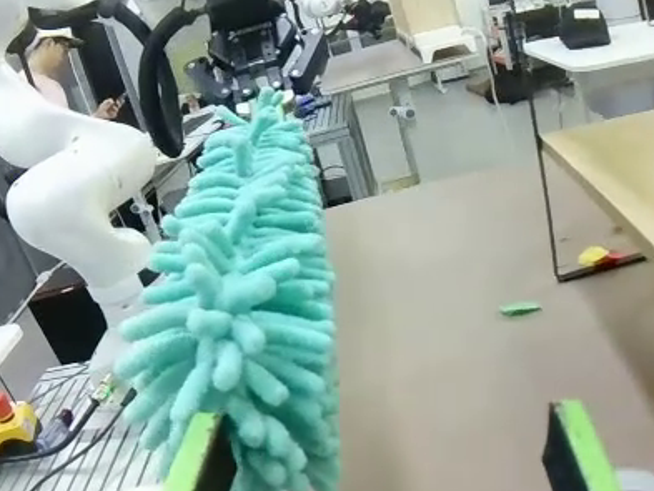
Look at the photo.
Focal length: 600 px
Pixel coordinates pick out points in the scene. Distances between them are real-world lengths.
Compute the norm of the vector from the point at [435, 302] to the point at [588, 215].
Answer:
Close to 10 inches.
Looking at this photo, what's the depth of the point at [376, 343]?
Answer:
Close to 24 inches.
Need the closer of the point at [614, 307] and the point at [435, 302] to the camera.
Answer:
I'd say the point at [614, 307].
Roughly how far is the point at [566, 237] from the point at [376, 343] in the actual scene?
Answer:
Estimated: 11 inches.
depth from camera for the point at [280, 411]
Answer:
7 inches or so.
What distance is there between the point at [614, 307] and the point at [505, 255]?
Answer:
It comes to 7 inches.
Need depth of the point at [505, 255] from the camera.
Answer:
27 inches.
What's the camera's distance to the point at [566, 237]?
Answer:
About 27 inches from the camera.
